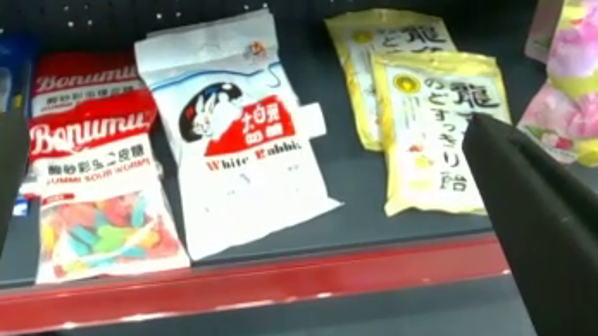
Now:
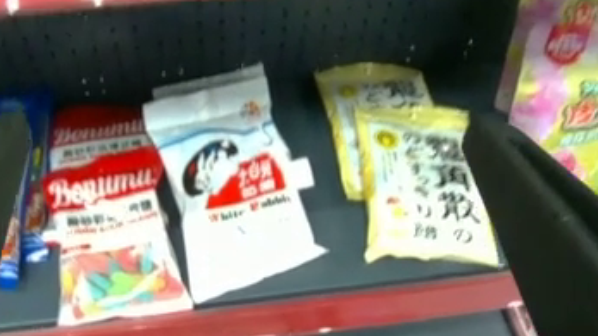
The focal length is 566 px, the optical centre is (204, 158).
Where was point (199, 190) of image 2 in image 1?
[197, 135]
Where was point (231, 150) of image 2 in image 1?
[234, 93]
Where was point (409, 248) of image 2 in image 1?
[435, 201]
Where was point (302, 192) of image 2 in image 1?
[313, 140]
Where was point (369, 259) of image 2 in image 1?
[390, 212]
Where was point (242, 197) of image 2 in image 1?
[245, 143]
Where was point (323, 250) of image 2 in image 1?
[337, 203]
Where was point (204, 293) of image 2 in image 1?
[202, 250]
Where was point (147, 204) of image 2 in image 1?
[138, 149]
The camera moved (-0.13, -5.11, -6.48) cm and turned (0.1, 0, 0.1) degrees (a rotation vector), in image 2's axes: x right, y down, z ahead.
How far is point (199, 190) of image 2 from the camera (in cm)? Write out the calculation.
Same point in image 1: (197, 135)
Lens distortion: small
Without the rotation = (197, 135) rotated by (-0.1, 0, -0.1) degrees = (197, 136)
Disparity in y = 136 - 190 = -54 px
Pixels from centre = 136 - 158 = -22 px
Depth = (focal length * move down - pixels from centre * move ahead) / disparity = (566 * (-5.11) - (-22) * (-6.48)) / (-54) = (-2892.26 - 142.56) / (-54) = -3034.82 / (-54) = 56.2 cm
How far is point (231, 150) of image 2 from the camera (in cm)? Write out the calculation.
Same point in image 1: (234, 93)
Lens distortion: small
Without the rotation = (234, 93) rotated by (-0.1, 0, -0.1) degrees = (234, 94)
Disparity in y = 94 - 150 = -56 px
Pixels from centre = 94 - 158 = -64 px
Depth = (focal length * move down - pixels from centre * move ahead) / disparity = (566 * (-5.11) - (-64) * (-6.48)) / (-56) = (-2892.26 - 414.72) / (-56) = -3306.98 / (-56) = 59.1 cm
